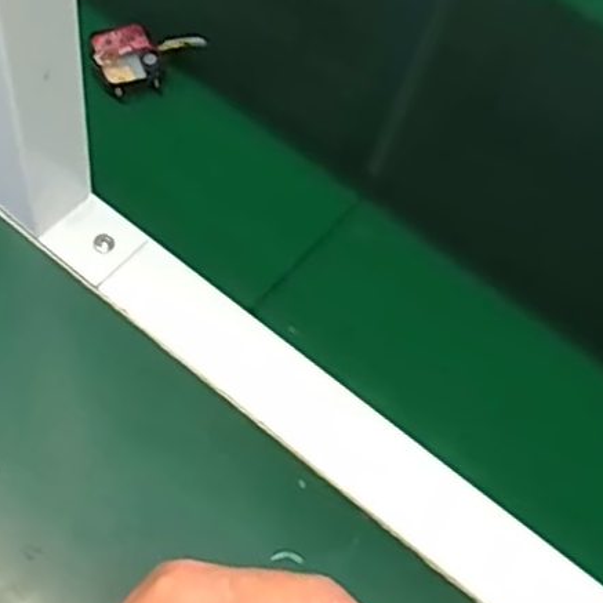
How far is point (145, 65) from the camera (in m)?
0.47
